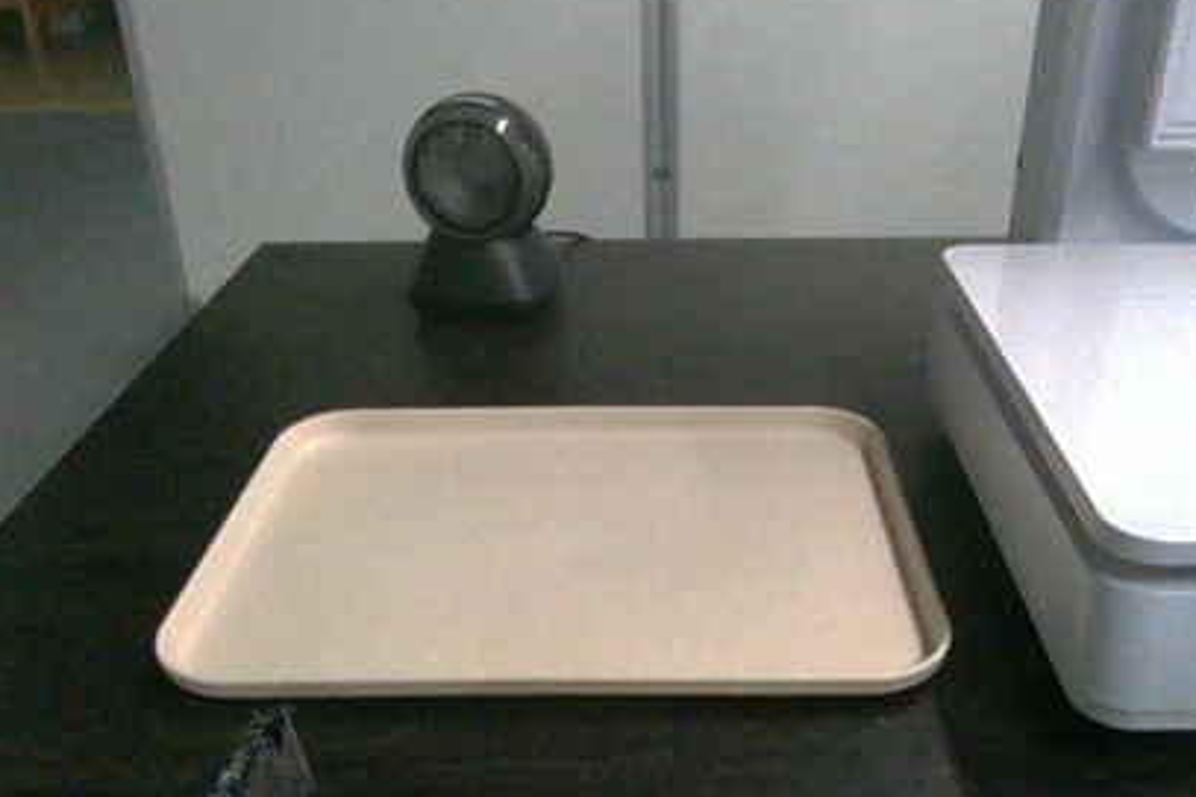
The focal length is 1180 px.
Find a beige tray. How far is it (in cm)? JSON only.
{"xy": [686, 548], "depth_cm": 51.0}
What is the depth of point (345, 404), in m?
0.646
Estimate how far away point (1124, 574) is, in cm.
37.0
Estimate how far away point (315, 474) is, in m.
0.571
